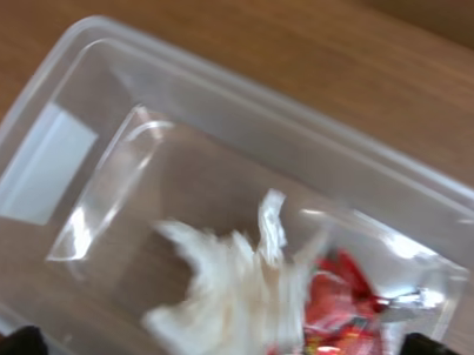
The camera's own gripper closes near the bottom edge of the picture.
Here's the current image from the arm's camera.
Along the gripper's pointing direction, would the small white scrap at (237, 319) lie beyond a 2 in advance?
yes
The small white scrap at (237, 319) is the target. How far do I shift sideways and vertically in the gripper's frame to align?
right: 0.4 in, down: 4.1 in
